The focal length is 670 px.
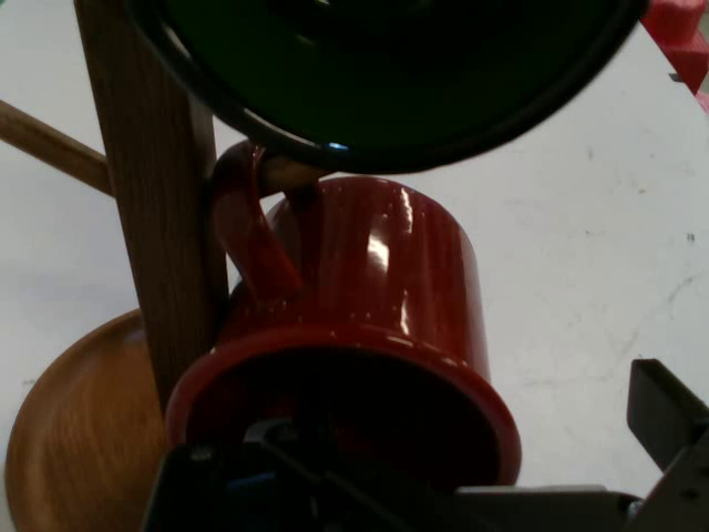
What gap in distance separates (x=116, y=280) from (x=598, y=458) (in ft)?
0.84

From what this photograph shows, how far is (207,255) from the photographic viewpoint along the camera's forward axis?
0.19 meters

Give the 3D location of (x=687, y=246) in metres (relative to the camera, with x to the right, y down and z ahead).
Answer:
(0.200, -0.011, 0.407)

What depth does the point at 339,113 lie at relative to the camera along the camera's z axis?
0.13 m

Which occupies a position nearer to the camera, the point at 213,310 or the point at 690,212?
the point at 213,310

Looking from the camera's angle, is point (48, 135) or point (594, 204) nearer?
point (48, 135)

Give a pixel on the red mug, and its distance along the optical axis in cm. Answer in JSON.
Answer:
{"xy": [367, 333], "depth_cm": 17.0}

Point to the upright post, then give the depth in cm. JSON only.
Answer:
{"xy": [151, 190], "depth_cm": 17.8}

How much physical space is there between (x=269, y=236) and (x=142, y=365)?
0.534 ft

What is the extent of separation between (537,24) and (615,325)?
0.26 metres

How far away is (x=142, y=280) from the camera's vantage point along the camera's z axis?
20.2 centimetres

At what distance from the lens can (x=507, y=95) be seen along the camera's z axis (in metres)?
0.12

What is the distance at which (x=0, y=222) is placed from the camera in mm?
393

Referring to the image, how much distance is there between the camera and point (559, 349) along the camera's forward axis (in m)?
0.34

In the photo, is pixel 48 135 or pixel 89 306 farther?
pixel 89 306

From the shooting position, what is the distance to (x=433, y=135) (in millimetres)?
128

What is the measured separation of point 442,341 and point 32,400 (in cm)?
20.3

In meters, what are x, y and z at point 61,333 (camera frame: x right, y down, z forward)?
(-0.145, 0.033, 0.333)

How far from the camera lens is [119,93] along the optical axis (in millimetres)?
160
